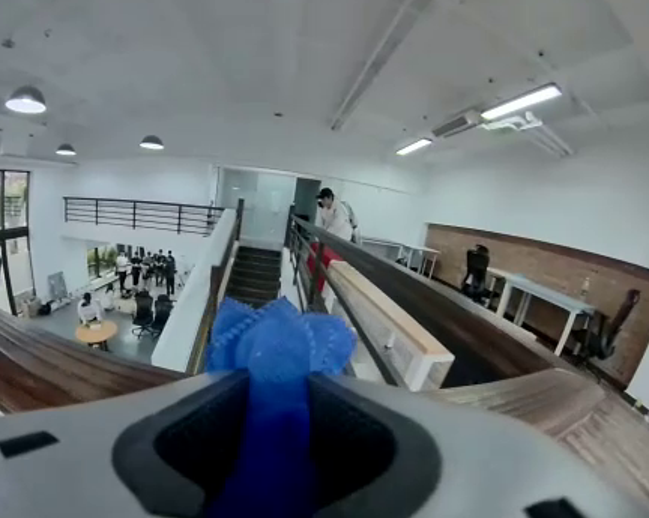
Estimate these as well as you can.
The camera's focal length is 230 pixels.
deeper of the spot at <455, 98> and the spot at <307, 110> = spot at <307, 110>
more distant: the spot at <132, 110> or the spot at <185, 302> = spot at <132, 110>
the spot at <418, 86> camera depth (m) = 2.9
